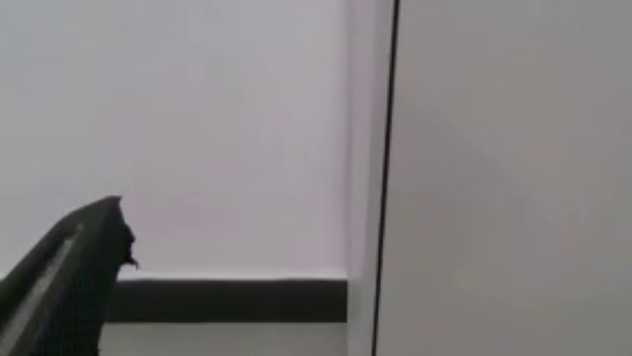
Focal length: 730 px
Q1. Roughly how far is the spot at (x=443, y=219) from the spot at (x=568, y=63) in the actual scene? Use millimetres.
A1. Just about 112 mm.

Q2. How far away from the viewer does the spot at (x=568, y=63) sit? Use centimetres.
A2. I'd say 36.4 cm.

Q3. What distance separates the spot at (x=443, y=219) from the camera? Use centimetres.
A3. I'd say 42.2 cm.

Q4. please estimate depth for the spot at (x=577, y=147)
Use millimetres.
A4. Looks like 394 mm.

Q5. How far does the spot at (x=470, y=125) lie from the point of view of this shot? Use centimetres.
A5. About 38.3 cm.

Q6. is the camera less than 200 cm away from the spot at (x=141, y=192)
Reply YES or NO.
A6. YES

